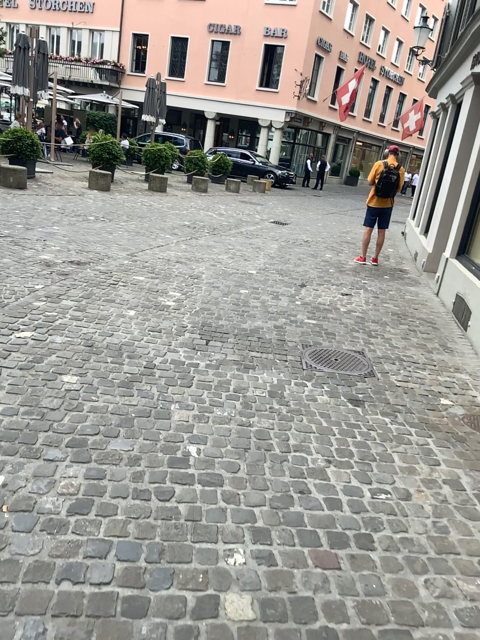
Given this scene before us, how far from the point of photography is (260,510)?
2092 millimetres

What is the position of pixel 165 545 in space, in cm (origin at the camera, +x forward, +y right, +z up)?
(184, -26, -80)

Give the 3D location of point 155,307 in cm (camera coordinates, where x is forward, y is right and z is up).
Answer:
(445, -70, 5)

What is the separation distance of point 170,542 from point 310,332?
2.73 metres

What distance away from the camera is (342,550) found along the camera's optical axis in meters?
1.93

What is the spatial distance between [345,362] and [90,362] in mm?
1777

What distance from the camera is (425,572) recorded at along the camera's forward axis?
1868mm

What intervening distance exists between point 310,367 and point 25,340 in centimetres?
189

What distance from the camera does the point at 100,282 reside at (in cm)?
494

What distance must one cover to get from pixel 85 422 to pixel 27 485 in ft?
1.71

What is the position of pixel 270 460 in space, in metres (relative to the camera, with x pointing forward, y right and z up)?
(2.45, 0.14, -0.68)

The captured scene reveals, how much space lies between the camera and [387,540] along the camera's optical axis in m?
2.01

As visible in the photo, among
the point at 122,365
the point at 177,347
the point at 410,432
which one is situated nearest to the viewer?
the point at 410,432

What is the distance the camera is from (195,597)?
1.64 m

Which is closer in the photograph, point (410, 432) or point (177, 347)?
point (410, 432)

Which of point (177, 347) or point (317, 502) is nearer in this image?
point (317, 502)

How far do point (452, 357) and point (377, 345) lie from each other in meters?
0.60

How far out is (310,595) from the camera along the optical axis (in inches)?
67.0

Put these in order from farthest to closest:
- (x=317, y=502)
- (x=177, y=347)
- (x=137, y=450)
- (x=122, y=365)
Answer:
(x=177, y=347) → (x=122, y=365) → (x=137, y=450) → (x=317, y=502)

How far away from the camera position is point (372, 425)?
2.93 m

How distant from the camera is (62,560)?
1.72 meters

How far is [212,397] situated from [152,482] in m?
0.89

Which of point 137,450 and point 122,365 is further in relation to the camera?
point 122,365
